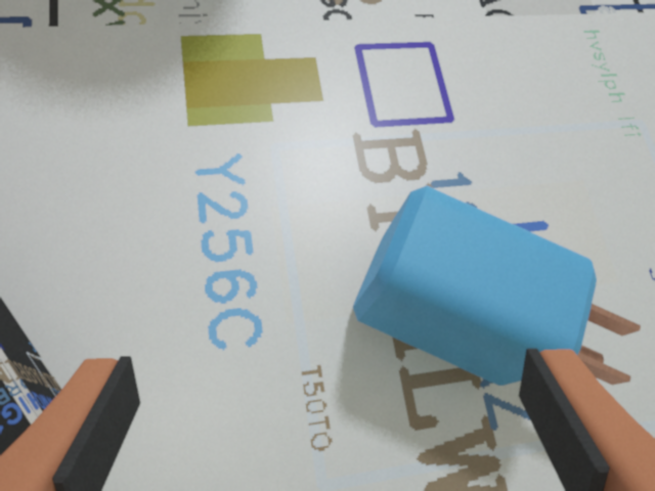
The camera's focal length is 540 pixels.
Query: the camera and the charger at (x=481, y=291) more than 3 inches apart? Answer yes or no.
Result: Yes
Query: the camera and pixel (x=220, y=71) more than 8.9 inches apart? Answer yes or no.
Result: No
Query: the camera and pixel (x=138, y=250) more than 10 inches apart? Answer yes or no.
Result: No
